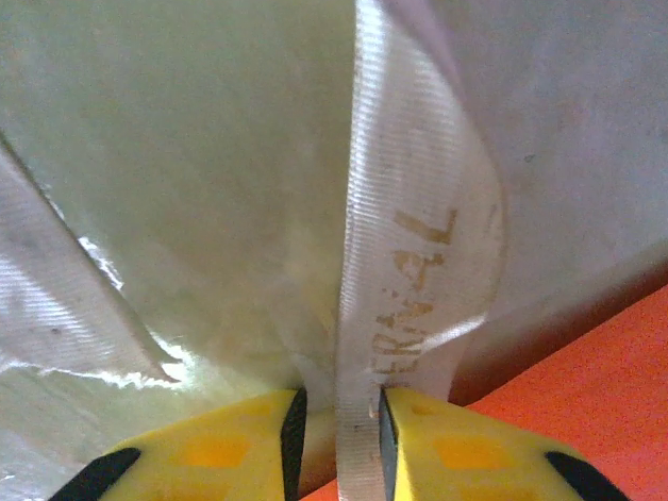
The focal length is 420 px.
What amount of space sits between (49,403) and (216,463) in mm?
36

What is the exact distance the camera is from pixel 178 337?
0.238 ft

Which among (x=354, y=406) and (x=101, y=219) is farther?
(x=354, y=406)

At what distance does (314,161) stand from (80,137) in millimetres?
29

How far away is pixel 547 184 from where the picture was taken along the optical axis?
2.79 inches

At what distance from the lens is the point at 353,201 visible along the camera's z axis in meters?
0.063

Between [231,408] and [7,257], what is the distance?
44 millimetres

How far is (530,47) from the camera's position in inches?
2.21

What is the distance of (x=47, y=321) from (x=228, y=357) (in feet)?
0.098

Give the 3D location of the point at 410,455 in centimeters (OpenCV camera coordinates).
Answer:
(1.2, 3.1, 6.3)

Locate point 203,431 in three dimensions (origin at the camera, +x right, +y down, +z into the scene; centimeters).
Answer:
(-2.2, 3.1, 7.1)

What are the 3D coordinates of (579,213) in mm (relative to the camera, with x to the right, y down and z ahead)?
(46, -7, 77)

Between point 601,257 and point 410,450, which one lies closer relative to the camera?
point 410,450

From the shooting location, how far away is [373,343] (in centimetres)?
8.1

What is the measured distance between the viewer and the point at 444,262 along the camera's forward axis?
7.3 cm

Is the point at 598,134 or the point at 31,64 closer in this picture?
the point at 31,64

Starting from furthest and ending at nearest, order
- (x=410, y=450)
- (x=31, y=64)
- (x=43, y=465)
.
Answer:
(x=43, y=465)
(x=410, y=450)
(x=31, y=64)

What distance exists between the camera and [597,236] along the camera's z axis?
8.2 centimetres

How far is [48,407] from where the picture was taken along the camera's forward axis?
0.075m

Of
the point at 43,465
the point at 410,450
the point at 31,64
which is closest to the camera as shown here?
the point at 31,64

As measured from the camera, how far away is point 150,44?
4.6 cm

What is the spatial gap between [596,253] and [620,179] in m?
0.018

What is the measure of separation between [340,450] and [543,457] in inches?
1.91
